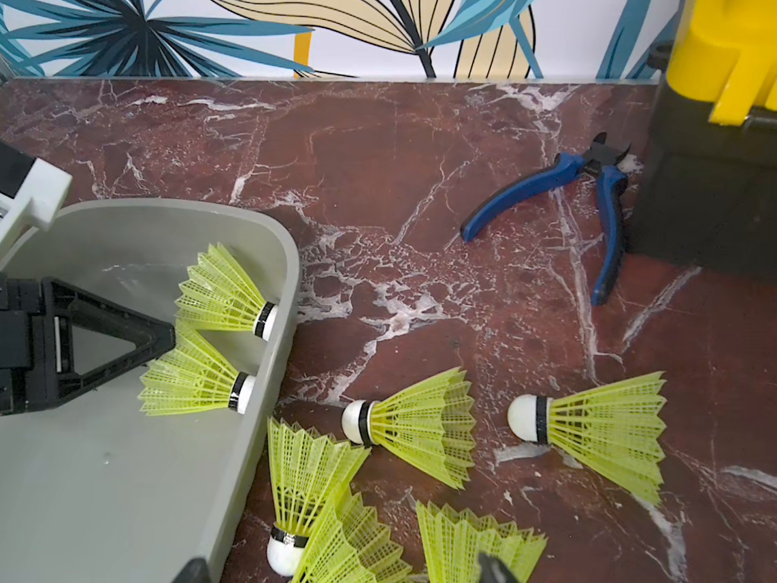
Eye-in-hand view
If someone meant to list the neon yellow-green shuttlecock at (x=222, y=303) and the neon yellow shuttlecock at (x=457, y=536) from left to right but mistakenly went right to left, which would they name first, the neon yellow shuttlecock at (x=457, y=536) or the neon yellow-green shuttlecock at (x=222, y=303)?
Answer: The neon yellow shuttlecock
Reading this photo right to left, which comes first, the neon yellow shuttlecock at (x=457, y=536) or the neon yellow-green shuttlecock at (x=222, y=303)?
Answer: The neon yellow shuttlecock
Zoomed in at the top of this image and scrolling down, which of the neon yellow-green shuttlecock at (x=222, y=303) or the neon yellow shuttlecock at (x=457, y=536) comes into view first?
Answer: The neon yellow-green shuttlecock
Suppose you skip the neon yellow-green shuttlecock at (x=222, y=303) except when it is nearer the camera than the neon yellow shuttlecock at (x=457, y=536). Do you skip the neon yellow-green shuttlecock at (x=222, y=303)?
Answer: Yes
